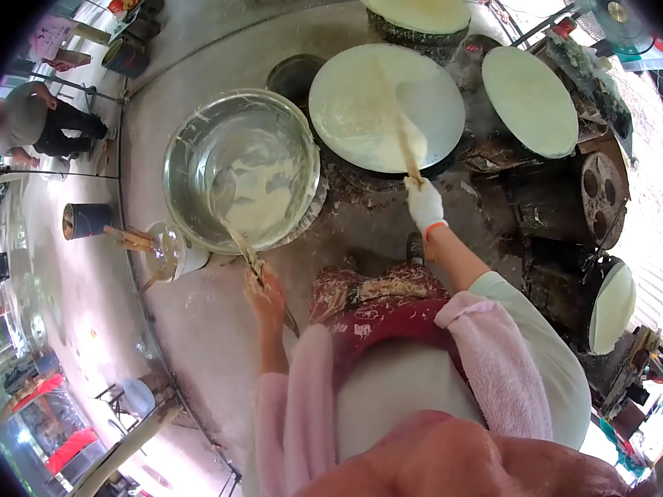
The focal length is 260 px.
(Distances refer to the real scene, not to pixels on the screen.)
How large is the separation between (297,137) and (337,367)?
0.743m

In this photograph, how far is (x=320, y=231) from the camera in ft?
4.484

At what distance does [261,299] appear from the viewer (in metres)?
0.400

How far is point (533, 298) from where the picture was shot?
96.1 centimetres

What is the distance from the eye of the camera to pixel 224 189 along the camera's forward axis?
42.7 cm

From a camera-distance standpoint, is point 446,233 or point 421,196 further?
point 421,196

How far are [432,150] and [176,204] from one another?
760mm

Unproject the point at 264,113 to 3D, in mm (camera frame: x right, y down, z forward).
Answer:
(-233, -467, 770)

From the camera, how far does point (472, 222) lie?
4.299ft

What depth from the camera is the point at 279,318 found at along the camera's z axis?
418 mm

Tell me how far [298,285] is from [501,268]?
4.072ft

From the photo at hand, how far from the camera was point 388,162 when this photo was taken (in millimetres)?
556

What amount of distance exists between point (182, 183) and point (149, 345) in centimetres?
169.2

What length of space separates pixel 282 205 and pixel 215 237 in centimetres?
24.7

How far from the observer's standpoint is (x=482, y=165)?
0.883m

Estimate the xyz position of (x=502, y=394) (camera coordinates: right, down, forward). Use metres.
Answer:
(0.132, 0.112, 0.140)

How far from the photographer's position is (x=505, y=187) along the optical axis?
1.022 m

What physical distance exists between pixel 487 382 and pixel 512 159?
33.74 inches

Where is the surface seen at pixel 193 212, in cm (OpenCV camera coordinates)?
(-46.8, -12.8, 77.1)
